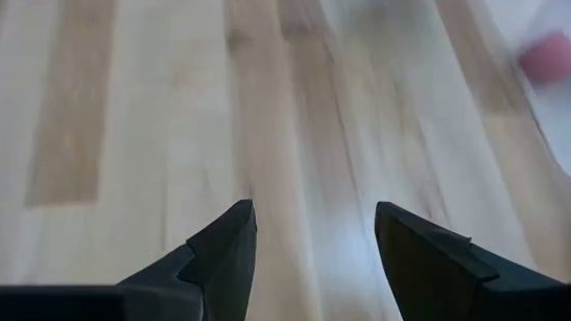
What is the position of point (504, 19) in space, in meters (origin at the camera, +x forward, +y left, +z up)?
(0.271, -0.178, 0.115)

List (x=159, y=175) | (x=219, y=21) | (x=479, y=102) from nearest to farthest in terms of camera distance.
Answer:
(x=159, y=175) → (x=479, y=102) → (x=219, y=21)

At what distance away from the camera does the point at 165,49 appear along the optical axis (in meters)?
0.26

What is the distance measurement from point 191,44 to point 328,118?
122 millimetres

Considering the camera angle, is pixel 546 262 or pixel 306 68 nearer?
pixel 546 262

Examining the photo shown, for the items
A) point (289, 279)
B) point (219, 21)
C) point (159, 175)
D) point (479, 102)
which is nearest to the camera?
point (289, 279)

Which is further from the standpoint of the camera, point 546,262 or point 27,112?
point 27,112

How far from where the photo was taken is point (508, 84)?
247 mm

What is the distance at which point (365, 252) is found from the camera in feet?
0.66

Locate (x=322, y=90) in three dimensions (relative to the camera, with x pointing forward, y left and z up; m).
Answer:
(0.245, -0.026, 0.051)

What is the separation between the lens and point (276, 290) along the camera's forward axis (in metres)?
0.19

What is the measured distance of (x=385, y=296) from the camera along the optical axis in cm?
19.3

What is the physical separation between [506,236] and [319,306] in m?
0.12

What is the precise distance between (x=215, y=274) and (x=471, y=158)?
0.21 meters

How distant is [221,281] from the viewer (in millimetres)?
69

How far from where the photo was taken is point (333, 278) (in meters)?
0.20

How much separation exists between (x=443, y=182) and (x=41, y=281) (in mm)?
252

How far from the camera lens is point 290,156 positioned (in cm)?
22.5

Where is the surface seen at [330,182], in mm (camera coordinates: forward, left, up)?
(219, -29, -14)

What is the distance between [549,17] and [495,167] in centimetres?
10.7

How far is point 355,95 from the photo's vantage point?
243mm

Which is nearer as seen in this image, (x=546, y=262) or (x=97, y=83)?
(x=546, y=262)

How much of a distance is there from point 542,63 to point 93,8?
34.4cm
